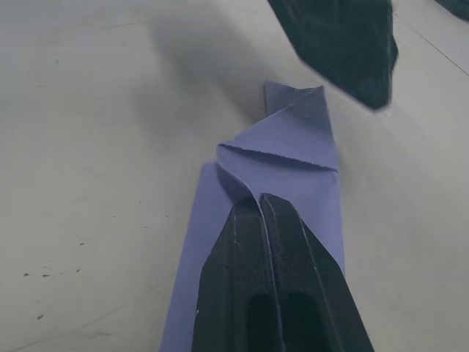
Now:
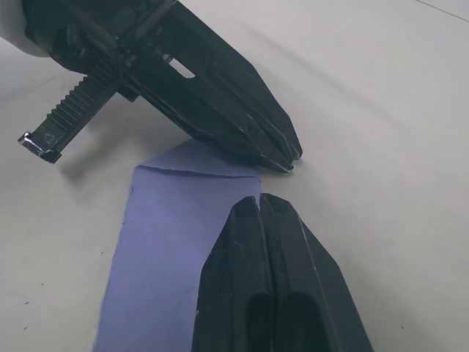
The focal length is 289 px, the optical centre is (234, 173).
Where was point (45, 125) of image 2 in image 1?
moved
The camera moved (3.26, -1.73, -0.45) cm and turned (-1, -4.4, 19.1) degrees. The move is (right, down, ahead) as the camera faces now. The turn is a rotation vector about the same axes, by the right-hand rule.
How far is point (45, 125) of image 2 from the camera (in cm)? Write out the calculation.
Same point in image 1: it moved, so can't triangulate
Depth ≈ 10.8 cm
